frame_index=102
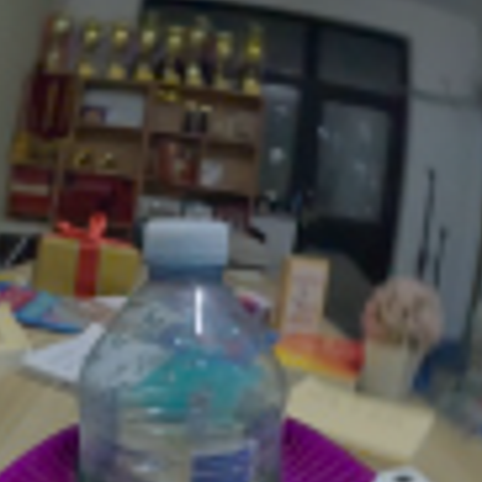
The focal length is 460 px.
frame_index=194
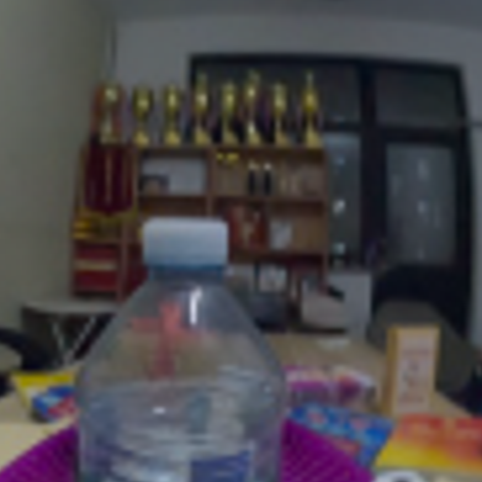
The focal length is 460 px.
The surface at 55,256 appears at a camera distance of 2.93m.
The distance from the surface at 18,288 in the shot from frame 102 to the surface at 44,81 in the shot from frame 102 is 2.83m.
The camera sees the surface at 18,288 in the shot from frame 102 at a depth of 0.75m.
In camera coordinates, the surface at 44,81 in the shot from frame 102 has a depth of 3.05m.
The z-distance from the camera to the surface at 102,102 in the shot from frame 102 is 3.18m.
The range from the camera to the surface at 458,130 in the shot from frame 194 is 3.30m.
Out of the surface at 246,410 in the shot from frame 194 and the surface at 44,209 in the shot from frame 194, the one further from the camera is the surface at 44,209 in the shot from frame 194.
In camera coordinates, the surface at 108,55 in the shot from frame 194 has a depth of 3.44m.
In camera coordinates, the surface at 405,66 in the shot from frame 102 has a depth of 3.51m.
